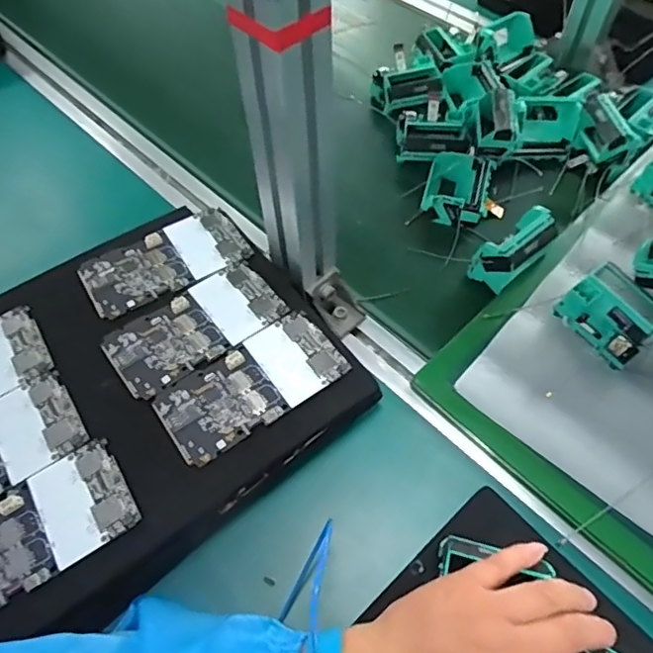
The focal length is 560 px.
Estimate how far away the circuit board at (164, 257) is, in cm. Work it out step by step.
Edge pixels: (88, 295), (237, 228)
Physical span ≈ 13.5 cm
Span in pixels = √((237 − 88)² + (295 − 228)²) = 163 px
Distance = focal length × physical span ÷ span in pixels = 560 × 13.5 ÷ 163 = 46.4 cm
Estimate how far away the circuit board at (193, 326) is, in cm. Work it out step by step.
Edge pixels: (116, 373), (265, 281)
Physical span ≈ 13.3 cm
Span in pixels = √((265 − 116)² + (373 − 281)²) = 175 px
Distance = focal length × physical span ÷ span in pixels = 560 × 13.3 ÷ 175 = 42.6 cm
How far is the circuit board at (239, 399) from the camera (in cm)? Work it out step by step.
Edge pixels: (169, 437), (327, 338)
Physical span ≈ 13.3 cm
Span in pixels = √((327 − 169)² + (437 − 338)²) = 186 px
Distance = focal length × physical span ÷ span in pixels = 560 × 13.3 ÷ 186 = 40.0 cm
